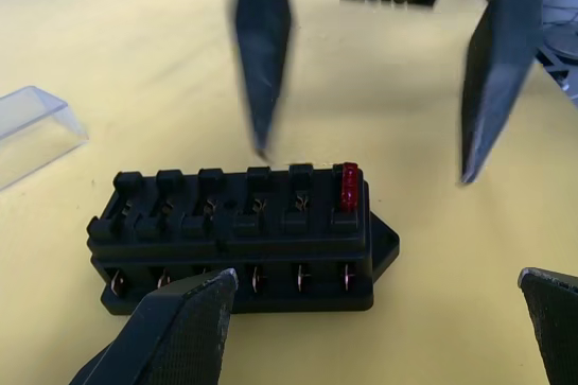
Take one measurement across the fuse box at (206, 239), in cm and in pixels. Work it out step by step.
Actual size ≈ 10.4 cm
Edges: (87, 243), (398, 235)
Size in the image = √((398 - 87)² + (243 - 235)²) = 311 px
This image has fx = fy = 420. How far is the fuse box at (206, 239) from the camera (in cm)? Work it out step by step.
Depth = focal length × actual size / size in the image = 420 × 10.4 / 311 = 14.0 cm
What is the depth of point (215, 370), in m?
0.087
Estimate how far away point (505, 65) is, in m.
0.107
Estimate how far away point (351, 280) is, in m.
0.135
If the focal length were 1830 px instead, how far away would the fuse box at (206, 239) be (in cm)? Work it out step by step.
Depth = focal length × actual size / size in the image = 1830 × 10.4 / 311 = 61.2 cm
